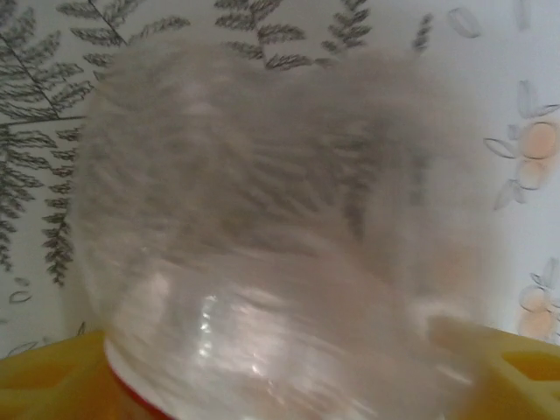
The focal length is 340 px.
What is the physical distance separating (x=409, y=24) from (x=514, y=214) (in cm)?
6.4

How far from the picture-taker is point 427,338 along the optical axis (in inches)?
4.16

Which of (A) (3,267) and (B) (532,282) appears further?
(B) (532,282)

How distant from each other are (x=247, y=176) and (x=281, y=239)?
2.0 cm

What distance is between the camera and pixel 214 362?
0.098m

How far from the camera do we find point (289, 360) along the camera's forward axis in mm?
101

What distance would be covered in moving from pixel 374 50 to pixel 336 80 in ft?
0.041

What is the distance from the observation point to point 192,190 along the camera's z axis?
8.8cm

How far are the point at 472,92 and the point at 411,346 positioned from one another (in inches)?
3.03

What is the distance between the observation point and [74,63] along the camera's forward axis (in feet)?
0.256

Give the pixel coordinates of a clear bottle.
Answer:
[262,219]

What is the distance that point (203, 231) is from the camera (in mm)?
90

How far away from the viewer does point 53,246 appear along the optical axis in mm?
86

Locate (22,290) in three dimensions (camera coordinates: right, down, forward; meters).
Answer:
(-0.067, 0.021, 0.087)

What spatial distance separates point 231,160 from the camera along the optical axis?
0.287 ft

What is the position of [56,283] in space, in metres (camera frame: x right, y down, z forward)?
(-0.059, 0.019, 0.088)

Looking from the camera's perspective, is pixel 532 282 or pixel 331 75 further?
pixel 532 282
